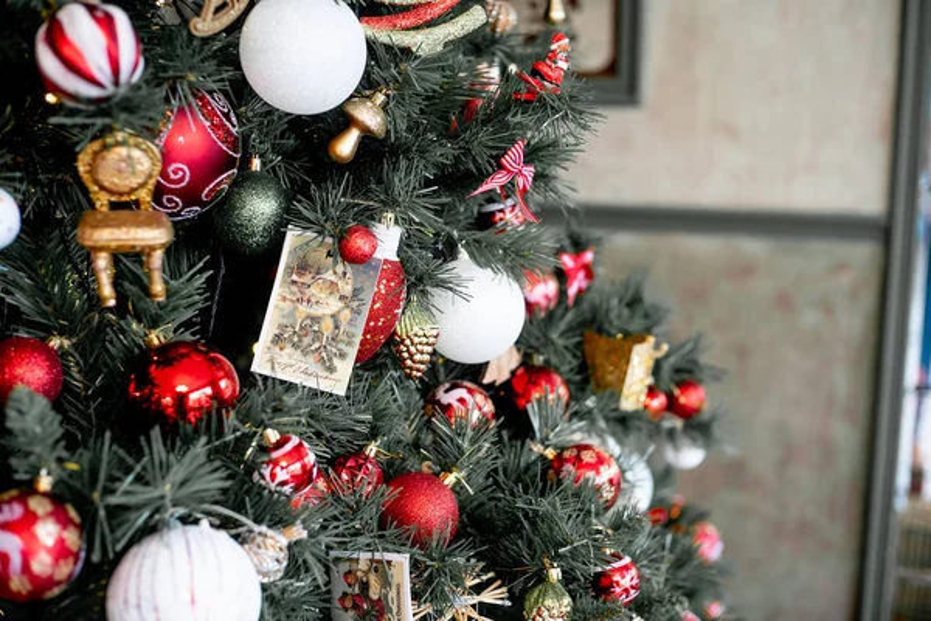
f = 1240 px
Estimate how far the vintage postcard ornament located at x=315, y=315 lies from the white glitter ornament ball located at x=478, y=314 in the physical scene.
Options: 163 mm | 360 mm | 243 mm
163 mm
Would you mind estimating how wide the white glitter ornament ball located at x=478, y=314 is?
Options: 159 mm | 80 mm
80 mm
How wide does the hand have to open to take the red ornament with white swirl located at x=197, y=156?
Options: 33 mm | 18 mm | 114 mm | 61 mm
61 mm
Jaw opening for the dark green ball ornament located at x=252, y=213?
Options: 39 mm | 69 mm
69 mm
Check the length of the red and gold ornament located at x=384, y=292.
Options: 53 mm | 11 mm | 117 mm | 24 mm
117 mm
